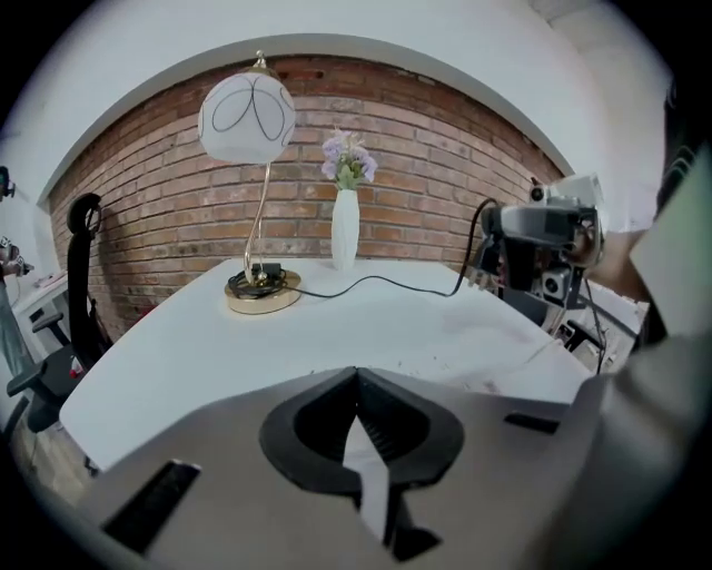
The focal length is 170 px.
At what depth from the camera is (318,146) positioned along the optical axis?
0.425m

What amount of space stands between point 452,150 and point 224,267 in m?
0.881

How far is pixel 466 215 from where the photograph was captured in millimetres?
590

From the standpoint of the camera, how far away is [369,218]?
0.546 meters

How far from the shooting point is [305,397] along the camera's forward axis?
6.1 cm

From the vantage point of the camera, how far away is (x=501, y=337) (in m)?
0.235

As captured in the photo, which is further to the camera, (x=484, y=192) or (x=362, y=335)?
(x=484, y=192)

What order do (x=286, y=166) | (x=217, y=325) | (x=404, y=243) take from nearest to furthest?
(x=217, y=325) → (x=286, y=166) → (x=404, y=243)

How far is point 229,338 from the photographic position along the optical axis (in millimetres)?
195

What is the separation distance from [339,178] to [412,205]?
299mm

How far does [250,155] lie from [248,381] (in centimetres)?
27.3

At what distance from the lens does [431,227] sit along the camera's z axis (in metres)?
0.591

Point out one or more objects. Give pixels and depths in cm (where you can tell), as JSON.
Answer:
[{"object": "brick wall", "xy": [422, 168], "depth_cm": 49.5}, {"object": "office chair", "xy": [78, 290]}]

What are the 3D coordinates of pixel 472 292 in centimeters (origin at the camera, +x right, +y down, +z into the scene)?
(31.5, 2.0, 40.4)

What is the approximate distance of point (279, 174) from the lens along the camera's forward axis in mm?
441

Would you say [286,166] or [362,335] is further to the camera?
[286,166]

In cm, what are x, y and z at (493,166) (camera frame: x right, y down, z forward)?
(58.8, -50.9, 51.2)

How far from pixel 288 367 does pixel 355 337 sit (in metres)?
0.096
